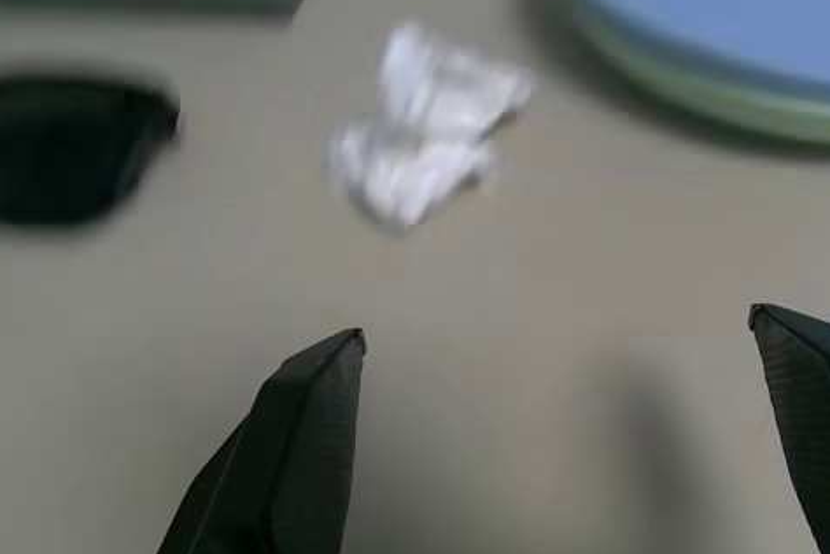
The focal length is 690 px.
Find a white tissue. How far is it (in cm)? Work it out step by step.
Pixel: (405, 158)
Endpoints: (382, 106), (490, 167)
Size in the image = sqrt((490 - 382)^2 + (167 - 106)^2) = 124 px
True size ≈ 3.8 cm
Distance = focal length * true size / size in the image = 690 * 3.8 / 124 = 21.1 cm
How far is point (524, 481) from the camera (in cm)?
15.9
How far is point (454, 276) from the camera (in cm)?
19.7
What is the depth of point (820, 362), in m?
0.101
